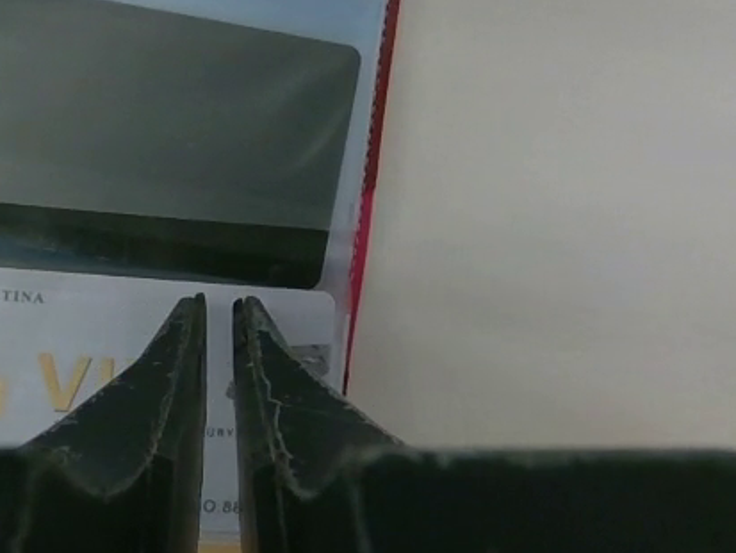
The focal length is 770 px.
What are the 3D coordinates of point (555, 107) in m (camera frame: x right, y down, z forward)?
(0.044, -0.041, 0.192)

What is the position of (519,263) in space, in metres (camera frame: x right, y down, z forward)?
(0.036, -0.004, 0.198)

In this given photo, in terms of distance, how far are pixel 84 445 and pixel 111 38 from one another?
0.103 meters

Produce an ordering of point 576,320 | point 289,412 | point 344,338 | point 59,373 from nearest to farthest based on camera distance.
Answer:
1. point 289,412
2. point 59,373
3. point 344,338
4. point 576,320

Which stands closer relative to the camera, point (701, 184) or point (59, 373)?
point (59, 373)

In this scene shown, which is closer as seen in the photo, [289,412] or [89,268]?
[289,412]

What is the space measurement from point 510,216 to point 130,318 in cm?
9.4

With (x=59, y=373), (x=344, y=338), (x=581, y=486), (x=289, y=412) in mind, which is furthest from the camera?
(x=344, y=338)

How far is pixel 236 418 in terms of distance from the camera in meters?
0.166

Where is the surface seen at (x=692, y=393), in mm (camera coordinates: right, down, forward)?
(82, 30, 220)

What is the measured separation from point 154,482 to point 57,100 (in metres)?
0.106

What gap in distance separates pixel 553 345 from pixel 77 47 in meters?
0.135

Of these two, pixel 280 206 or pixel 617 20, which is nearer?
pixel 280 206

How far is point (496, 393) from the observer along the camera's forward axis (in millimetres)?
204

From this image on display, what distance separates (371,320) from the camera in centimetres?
19.1

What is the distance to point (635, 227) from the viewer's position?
205mm

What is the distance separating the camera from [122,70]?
0.499 feet

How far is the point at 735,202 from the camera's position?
212mm

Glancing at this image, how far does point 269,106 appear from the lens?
164mm

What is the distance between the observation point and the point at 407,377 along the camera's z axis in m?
0.197

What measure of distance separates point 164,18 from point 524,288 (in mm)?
108

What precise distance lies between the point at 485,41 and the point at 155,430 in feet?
0.439

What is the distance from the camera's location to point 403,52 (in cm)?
17.9
